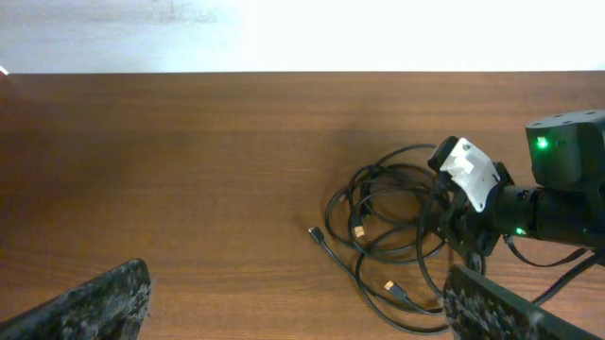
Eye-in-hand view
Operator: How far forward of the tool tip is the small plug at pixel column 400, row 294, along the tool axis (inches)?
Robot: 9.0 inches
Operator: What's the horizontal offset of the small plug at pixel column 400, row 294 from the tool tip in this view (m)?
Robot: right by 0.132 metres
